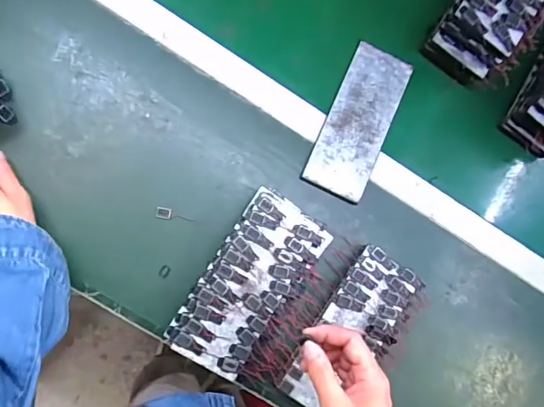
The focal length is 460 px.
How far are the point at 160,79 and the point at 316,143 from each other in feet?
0.68

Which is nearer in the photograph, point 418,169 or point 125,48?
point 125,48

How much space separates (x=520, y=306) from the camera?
2.049ft

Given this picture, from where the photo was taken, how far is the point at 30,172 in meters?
0.52

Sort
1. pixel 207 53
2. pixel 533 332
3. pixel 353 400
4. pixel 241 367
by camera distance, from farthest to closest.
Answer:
pixel 533 332 > pixel 207 53 > pixel 241 367 > pixel 353 400

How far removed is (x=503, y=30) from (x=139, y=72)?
424 mm

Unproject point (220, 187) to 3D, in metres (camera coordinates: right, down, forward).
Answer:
(-0.063, -0.019, 0.559)

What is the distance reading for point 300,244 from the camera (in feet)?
1.72

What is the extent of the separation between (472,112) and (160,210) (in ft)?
1.47

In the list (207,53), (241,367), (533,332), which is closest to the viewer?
(241,367)

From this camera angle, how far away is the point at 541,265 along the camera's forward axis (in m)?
0.63

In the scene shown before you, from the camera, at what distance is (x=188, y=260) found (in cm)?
54.4

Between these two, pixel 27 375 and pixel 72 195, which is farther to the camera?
pixel 72 195

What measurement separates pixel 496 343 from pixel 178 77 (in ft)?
1.77

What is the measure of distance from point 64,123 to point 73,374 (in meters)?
0.85

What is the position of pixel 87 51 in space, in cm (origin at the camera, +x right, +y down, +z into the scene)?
(-21.8, -18.0, 54.0)

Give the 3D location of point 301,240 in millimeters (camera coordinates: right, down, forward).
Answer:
(34, 43, 526)

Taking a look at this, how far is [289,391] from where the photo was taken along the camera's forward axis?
1.723ft

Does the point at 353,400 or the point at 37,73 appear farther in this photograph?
the point at 37,73

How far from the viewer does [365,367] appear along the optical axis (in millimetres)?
390

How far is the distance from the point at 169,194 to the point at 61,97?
0.550ft

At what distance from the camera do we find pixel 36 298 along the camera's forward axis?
40.2 centimetres

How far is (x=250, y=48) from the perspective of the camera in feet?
1.90
